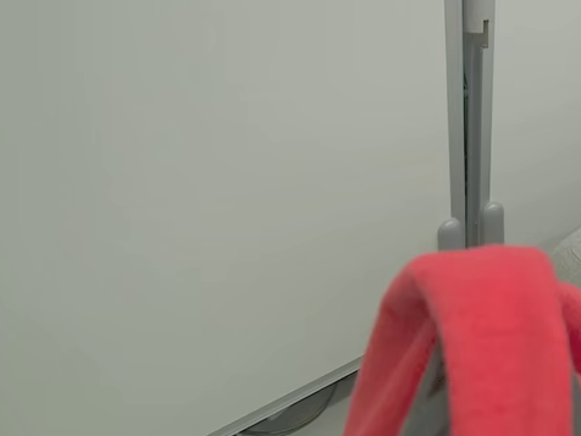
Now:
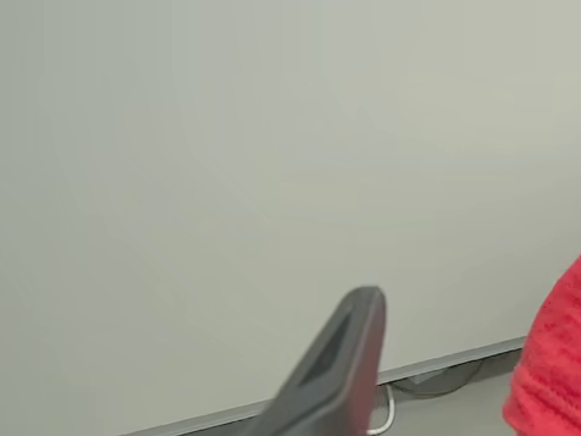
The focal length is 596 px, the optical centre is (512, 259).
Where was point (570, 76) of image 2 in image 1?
[373, 72]
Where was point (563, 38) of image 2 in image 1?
[356, 32]
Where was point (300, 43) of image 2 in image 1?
[18, 92]
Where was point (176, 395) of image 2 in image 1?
out of view
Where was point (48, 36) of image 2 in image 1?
out of view
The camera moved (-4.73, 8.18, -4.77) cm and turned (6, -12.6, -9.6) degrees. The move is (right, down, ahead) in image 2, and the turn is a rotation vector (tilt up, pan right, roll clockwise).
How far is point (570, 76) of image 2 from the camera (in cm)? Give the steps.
Same point in image 1: (373, 72)
Lens distortion: small
Without the rotation = (373, 72) rotated by (-6, 12.6, 9.6) degrees = (534, 133)
Parallax in y = 133 - 76 = 57 px
Pixels from centre = 133 - 259 = -126 px
Depth = (focal length × move down - pixels from centre × move ahead) / parallax = (596 × 8.18 - (-126) × (-4.77)) / 57 = (4875.28 - 601.02) / 57 = 4274.26 / 57 = 75.0 cm
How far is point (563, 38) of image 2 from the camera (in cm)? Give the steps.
Same point in image 1: (356, 32)
Lens distortion: small
Without the rotation = (356, 32) rotated by (-6, 12.6, 9.6) degrees = (525, 95)
Parallax in y = 95 - 38 = 57 px
Pixels from centre = 95 - 259 = -164 px
Depth = (focal length × move down - pixels from centre × move ahead) / parallax = (596 × 8.18 - (-164) × (-4.77)) / 57 = (4875.28 - 782.28) / 57 = 4093 / 57 = 71.8 cm
